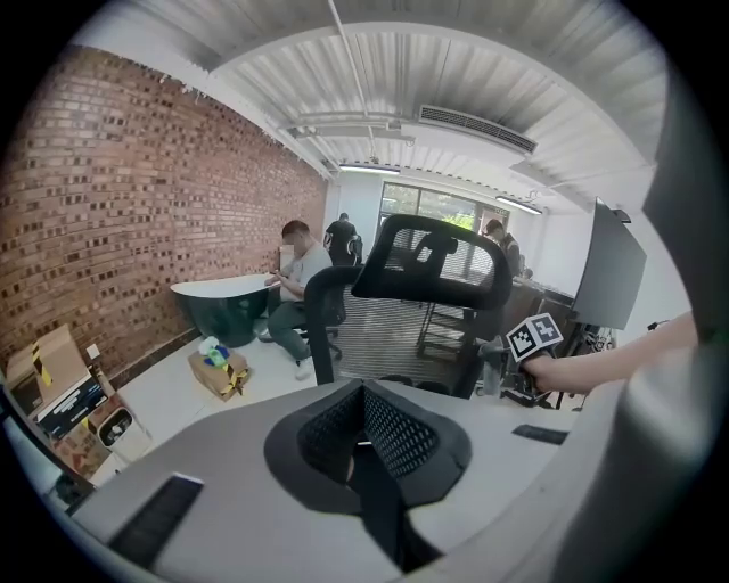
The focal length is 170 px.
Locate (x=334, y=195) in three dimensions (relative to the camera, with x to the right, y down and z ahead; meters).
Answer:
(-0.667, -2.097, 3.550)

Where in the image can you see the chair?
[426, 268]

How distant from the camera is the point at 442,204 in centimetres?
339.6

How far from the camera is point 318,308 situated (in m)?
0.311

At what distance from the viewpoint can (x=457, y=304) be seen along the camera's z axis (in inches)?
12.32

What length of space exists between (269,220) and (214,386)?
2076mm

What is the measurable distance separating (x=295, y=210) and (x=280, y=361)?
7.873 feet

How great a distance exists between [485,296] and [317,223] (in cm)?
370.7

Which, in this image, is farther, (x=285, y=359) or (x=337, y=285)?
(x=285, y=359)

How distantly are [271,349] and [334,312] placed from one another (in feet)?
4.942

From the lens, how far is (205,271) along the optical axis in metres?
1.334

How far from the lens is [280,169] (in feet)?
6.695

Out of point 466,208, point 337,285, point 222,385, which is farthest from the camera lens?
point 466,208

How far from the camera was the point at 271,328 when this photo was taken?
4.030 feet

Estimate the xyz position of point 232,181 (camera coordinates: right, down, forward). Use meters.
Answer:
(-1.399, -1.145, 1.393)

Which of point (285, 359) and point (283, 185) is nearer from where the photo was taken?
point (285, 359)

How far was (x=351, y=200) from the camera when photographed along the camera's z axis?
3568mm

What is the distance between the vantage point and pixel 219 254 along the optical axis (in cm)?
146.7
